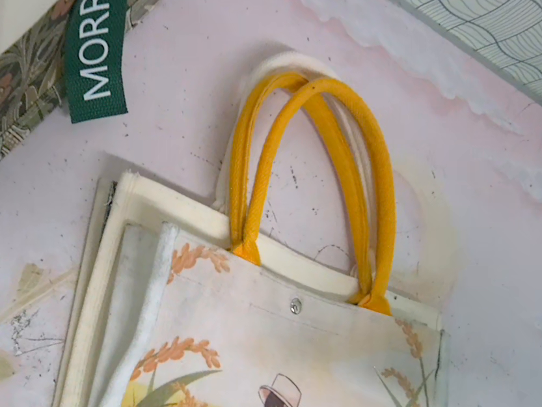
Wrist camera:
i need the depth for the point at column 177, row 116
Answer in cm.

around 34.5 cm

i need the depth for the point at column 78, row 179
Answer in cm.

around 27.6 cm

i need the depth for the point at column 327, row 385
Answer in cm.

around 36.7 cm

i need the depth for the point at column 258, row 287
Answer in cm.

around 32.6 cm

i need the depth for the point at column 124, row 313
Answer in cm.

around 24.8 cm

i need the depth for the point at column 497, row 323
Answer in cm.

around 59.7 cm

